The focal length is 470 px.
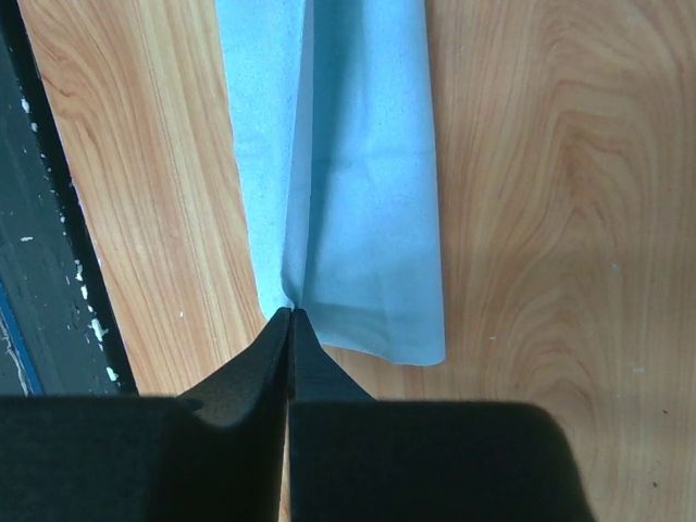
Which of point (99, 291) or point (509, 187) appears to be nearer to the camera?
point (509, 187)

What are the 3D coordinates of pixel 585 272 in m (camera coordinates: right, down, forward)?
(0.059, 0.003, 0.121)

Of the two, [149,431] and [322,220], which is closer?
[149,431]

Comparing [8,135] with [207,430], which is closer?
[207,430]

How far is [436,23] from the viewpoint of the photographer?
113 mm

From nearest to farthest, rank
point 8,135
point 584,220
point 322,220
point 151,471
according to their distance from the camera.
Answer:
point 151,471
point 584,220
point 322,220
point 8,135

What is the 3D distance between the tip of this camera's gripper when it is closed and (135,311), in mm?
80

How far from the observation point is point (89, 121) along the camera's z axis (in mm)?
160

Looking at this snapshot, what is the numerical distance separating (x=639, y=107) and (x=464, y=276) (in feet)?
0.183

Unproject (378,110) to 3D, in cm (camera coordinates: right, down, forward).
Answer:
(0.8, -3.9, 12.0)

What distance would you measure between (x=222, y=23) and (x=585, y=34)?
0.092 metres

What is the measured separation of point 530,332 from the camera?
0.132 meters

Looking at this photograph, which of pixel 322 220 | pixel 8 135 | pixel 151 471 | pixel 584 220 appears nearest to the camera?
pixel 151 471

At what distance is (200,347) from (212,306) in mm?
22

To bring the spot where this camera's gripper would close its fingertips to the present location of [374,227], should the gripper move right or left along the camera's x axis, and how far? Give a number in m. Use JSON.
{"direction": "right", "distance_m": 0.025}

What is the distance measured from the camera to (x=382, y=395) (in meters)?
0.157

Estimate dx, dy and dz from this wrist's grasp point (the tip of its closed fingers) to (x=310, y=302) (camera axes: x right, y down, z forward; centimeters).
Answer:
(0.6, -0.5, 0.2)

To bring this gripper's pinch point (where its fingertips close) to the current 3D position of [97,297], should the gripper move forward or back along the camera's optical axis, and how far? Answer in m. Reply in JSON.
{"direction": "forward", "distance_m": 0.046}

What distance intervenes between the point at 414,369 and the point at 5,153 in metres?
0.183

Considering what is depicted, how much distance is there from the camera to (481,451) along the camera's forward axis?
3.2 centimetres

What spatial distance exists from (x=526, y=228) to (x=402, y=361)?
0.176ft

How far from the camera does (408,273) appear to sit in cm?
13.5

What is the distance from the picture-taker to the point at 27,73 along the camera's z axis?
0.163 metres

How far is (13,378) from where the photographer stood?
0.236m

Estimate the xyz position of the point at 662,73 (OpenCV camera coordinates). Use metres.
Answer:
(0.065, -0.039, 0.102)

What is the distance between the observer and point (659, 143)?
10.7cm
